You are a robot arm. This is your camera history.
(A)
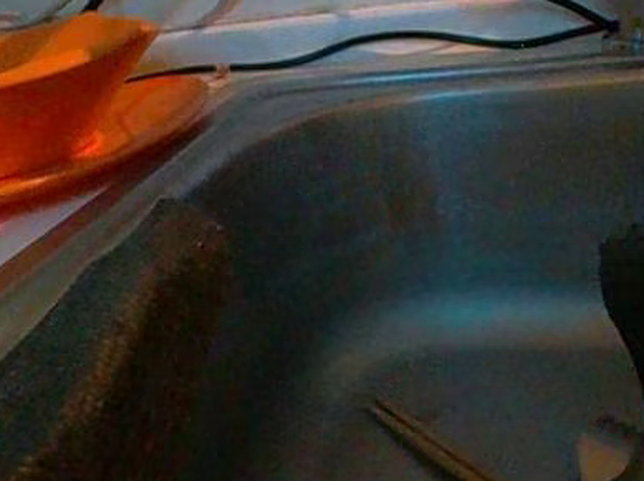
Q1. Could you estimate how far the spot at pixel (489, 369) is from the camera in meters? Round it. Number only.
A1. 0.43

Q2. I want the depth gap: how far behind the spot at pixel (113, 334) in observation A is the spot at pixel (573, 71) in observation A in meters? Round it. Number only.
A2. 0.32

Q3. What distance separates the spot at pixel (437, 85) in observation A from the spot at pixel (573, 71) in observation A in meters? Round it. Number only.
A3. 0.08

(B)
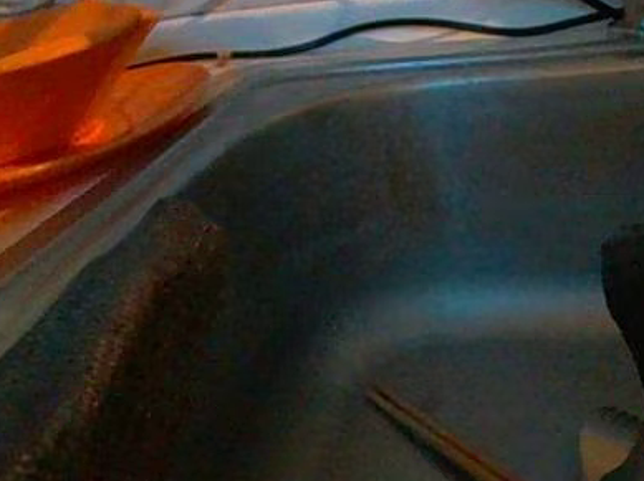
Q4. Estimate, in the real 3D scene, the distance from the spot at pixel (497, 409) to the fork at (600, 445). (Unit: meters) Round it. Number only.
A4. 0.06

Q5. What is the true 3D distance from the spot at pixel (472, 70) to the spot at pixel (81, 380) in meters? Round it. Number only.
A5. 0.38

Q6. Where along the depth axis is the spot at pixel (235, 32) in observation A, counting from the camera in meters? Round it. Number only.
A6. 0.52

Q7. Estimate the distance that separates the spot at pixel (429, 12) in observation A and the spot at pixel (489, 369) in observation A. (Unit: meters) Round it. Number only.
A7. 0.26

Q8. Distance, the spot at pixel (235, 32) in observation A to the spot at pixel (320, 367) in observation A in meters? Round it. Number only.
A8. 0.27

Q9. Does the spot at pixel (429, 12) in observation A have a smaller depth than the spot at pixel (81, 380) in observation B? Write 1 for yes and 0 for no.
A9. 0

